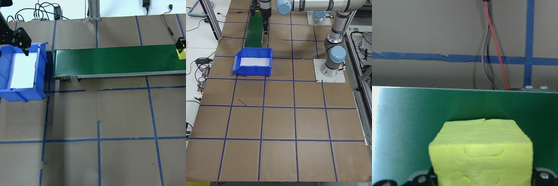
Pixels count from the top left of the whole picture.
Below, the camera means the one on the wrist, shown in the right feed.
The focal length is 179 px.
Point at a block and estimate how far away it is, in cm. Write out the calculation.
Location: (481, 151)
Edges: (428, 152), (532, 152)
Span in the image = 532 - 428 = 104 px
True span: about 6.5 cm
Distance from the camera = focal length * true span / span in the image = 179 * 6.5 / 104 = 11.2 cm
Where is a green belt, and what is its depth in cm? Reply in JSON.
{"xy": [458, 112], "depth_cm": 16.8}
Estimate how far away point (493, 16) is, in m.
0.239
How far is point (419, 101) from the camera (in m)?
0.167
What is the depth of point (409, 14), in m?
0.238
